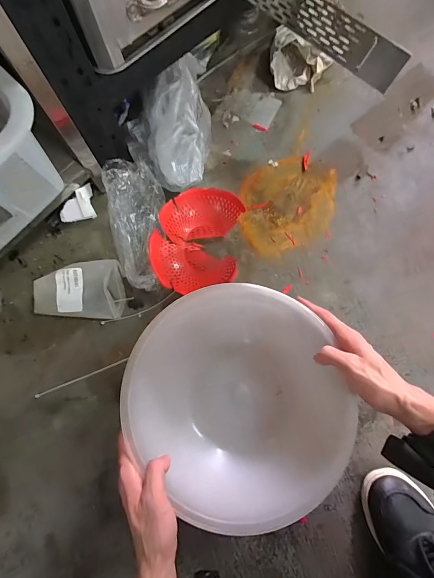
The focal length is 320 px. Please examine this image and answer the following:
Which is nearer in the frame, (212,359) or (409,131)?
(212,359)

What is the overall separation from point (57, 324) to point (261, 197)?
491 mm

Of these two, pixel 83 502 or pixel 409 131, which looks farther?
pixel 409 131

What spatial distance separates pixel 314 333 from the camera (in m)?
0.445

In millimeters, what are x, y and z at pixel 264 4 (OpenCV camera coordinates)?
(82, -494, 553)

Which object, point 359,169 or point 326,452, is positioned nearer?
point 326,452

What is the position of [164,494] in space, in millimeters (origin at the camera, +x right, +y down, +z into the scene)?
(-60, 233, 369)

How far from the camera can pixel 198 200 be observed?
64.6 cm

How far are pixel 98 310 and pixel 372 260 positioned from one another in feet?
1.806

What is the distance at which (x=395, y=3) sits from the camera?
2.601 ft

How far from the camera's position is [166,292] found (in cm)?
63.9

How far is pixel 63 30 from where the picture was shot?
459mm

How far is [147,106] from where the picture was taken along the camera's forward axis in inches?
26.79

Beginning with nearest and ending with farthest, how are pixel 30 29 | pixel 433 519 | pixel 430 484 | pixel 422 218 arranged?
pixel 430 484
pixel 30 29
pixel 433 519
pixel 422 218

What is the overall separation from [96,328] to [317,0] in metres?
0.680

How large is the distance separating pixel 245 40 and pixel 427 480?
0.968m

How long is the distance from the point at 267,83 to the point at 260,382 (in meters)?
0.691

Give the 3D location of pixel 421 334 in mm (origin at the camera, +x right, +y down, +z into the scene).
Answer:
(378, 84, 591)

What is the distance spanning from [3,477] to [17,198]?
0.480 meters

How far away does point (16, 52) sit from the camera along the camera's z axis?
41.3cm

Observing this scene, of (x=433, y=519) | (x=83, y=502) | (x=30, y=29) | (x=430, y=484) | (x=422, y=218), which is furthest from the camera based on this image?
(x=422, y=218)

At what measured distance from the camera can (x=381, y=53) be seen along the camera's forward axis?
0.484m

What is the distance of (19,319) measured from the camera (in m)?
0.643
